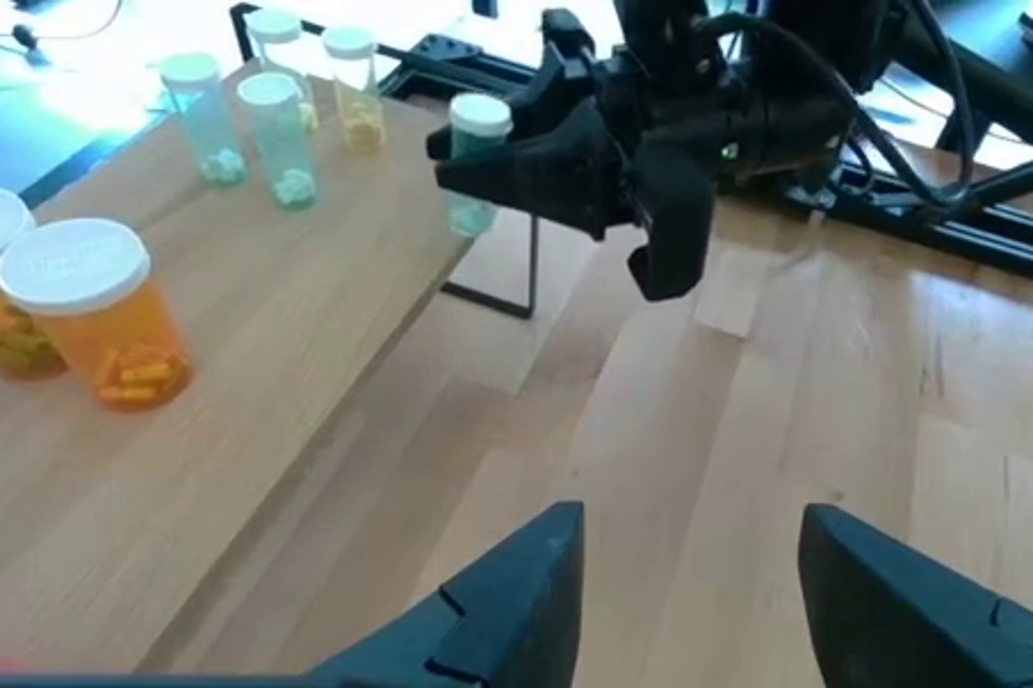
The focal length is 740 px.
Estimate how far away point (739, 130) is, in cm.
35.8
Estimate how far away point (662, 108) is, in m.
0.341
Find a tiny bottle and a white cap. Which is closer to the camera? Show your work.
Tiny bottle: at (192, 69), depth ≈ 33.7 cm
White cap: at (76, 263), depth ≈ 25.5 cm
Depths: 25.5 < 33.7
Closer to the camera: white cap
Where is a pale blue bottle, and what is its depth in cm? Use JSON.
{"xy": [480, 117], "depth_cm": 33.4}
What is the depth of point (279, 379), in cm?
32.6
